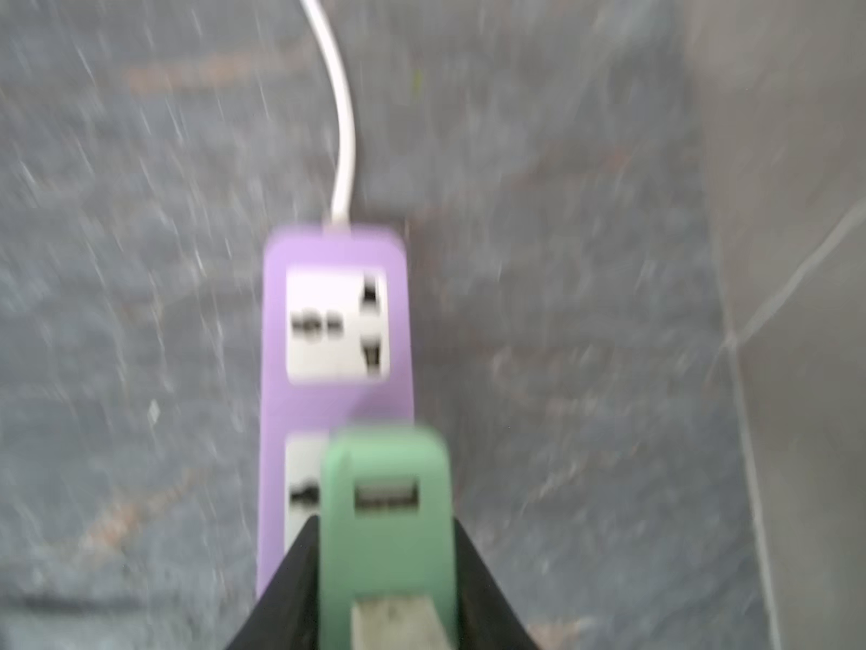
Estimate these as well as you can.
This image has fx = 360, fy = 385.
Straight-line range from the fingertips to the green plug adapter at pixel (x=385, y=506): 3.5 cm.
For the arm to point straight at the purple power strip at pixel (x=336, y=326), its up/down shift in the gripper's own frame is 3.4 cm up.
The forward distance from the fingertips along the gripper's axis to the purple power strip at pixel (x=336, y=326) is 4.4 cm.
